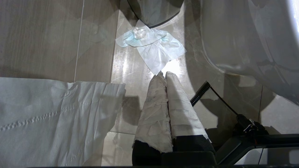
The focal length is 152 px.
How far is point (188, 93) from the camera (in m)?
0.613
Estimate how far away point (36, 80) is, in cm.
9.2
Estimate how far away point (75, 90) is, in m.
0.136
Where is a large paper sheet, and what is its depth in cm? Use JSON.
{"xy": [58, 116], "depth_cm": 11.6}
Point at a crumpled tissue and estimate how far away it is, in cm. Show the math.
Location: (151, 49)
Edges: (132, 29), (170, 60)
Size in pixels = √((170 - 132)² + (60 - 29)²) = 49 px
Physical size ≈ 19.7 cm
Depth = focal length · physical size / size in pixels = 152 · 19.7 / 49 = 61.1 cm
